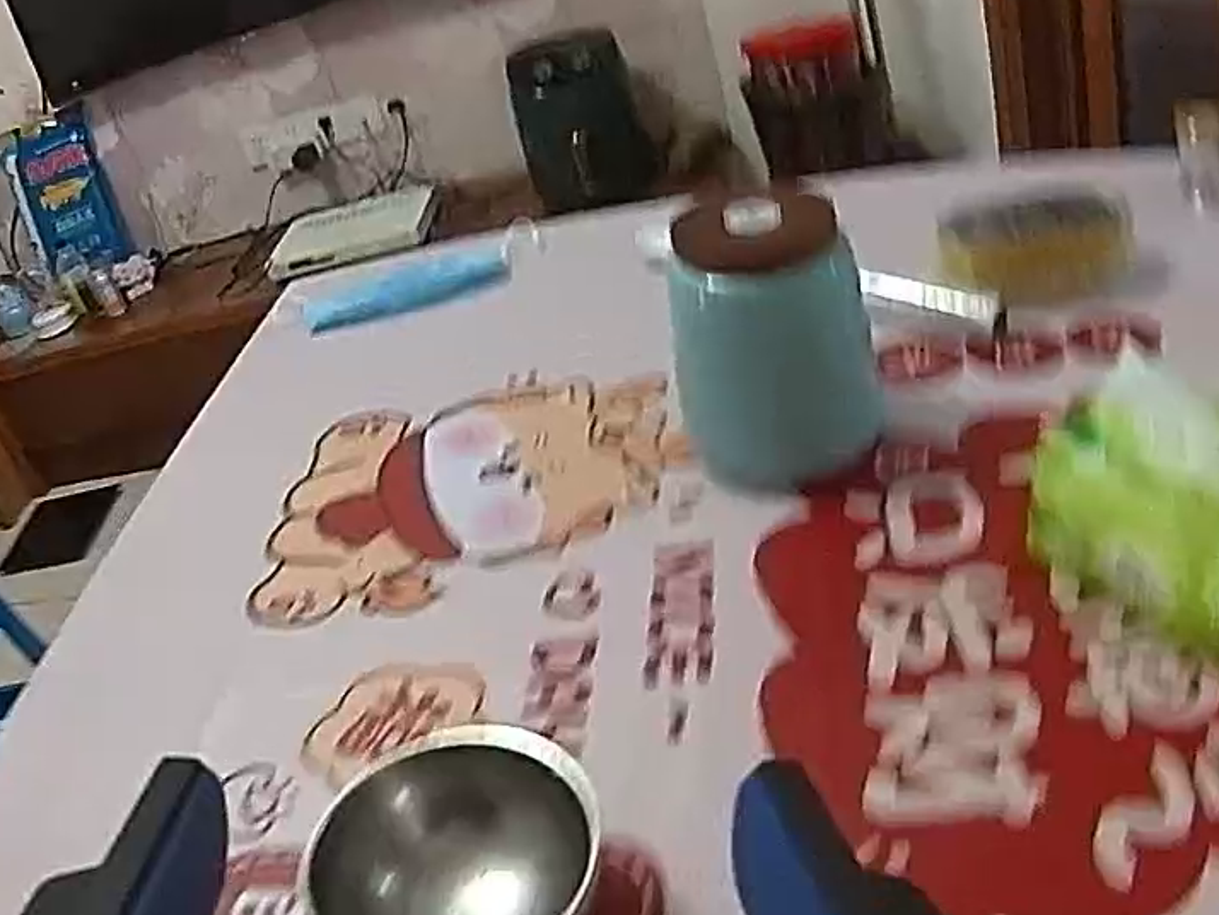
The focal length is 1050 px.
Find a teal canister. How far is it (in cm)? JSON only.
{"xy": [774, 335], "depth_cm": 48.0}
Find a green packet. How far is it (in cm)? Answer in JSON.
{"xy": [1180, 504], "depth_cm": 35.7}
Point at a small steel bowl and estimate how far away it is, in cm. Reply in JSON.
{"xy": [451, 874], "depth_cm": 36.9}
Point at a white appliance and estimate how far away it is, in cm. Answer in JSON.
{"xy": [366, 226], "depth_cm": 202.8}
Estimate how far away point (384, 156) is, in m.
2.164
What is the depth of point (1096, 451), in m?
0.396
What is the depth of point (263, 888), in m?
0.427
